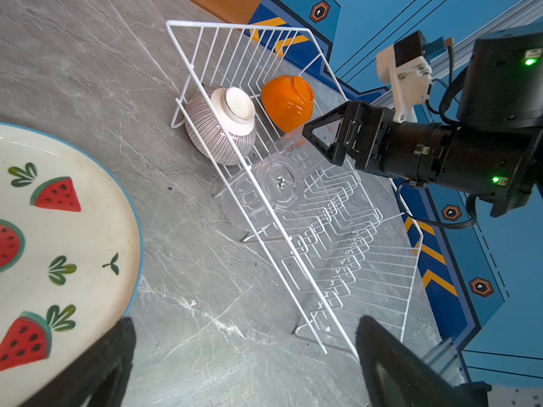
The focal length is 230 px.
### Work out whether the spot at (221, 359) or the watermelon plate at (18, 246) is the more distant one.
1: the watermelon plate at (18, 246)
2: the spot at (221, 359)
2: the spot at (221, 359)

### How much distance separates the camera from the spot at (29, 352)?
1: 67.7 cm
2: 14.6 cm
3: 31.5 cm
2: 14.6 cm

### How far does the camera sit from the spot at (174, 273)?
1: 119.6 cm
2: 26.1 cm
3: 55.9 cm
2: 26.1 cm

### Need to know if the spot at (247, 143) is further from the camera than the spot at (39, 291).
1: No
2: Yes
2: Yes

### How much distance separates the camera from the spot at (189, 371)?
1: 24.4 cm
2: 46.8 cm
1: 24.4 cm

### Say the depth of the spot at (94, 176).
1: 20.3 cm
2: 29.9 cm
1: 20.3 cm

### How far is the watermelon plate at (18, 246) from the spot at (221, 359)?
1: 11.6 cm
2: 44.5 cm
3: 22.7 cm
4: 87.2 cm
3: 22.7 cm

